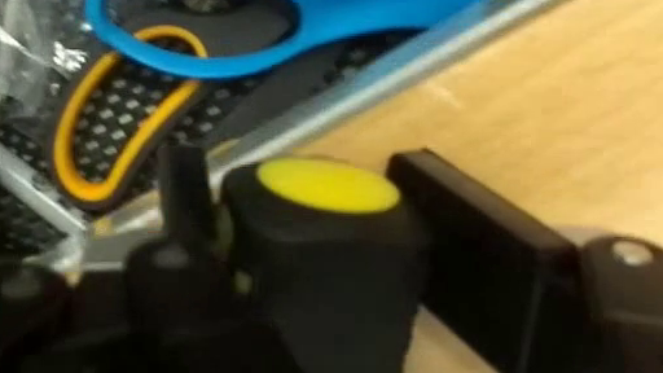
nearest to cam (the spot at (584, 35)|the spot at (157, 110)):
The spot at (584, 35).
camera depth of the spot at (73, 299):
4.4 inches.
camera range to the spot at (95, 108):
9.3 inches.
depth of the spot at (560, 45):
5.3 inches.
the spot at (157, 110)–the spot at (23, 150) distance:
1.5 inches.
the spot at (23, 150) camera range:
9.4 inches.
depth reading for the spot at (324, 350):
5.2 inches.
